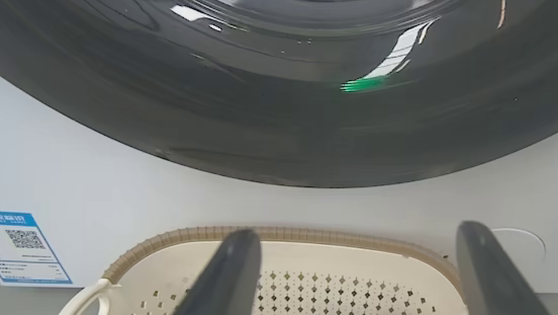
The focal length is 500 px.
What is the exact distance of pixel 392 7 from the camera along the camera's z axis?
0.959 ft

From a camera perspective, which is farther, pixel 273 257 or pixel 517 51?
pixel 273 257

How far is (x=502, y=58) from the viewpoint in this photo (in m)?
0.262

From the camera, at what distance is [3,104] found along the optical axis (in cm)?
35.2

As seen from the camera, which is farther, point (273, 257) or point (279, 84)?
point (273, 257)

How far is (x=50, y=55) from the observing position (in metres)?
0.293

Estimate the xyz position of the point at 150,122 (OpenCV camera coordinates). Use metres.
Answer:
(-0.074, -0.021, 0.314)

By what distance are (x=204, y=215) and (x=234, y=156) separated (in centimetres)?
10.7

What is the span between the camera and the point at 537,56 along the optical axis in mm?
255

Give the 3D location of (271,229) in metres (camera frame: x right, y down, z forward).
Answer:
(-0.005, 0.058, 0.408)

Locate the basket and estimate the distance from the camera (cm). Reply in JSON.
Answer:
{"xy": [323, 294], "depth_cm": 43.6}

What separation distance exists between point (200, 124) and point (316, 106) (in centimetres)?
7.0

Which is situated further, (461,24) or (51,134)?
(51,134)

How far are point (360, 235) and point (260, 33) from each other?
0.667 feet

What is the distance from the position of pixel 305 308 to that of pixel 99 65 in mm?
268

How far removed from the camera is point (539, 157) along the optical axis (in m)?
0.349

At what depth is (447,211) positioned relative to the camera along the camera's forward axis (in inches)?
15.65

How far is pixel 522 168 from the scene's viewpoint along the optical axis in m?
0.358
